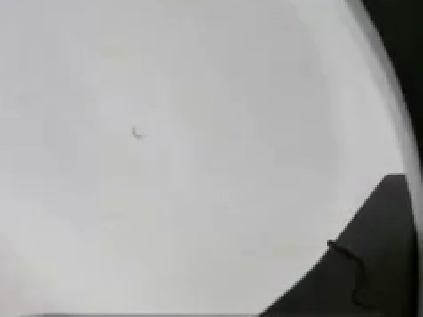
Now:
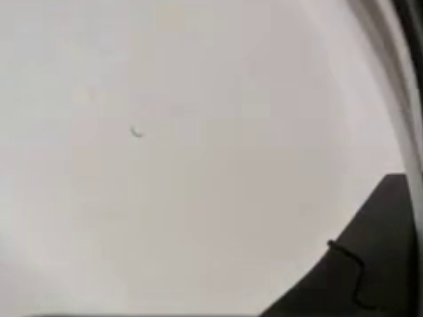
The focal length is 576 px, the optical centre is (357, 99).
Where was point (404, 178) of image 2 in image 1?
on the gripper
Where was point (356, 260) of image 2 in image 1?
on the gripper
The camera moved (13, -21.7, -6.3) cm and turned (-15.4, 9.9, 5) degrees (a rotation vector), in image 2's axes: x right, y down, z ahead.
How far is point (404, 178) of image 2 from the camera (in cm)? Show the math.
Same point in image 1: it moves with the camera, so can't triangulate
Depth ≈ 10.2 cm
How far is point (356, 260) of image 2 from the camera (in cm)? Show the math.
Same point in image 1: it moves with the camera, so can't triangulate
Depth ≈ 7.0 cm
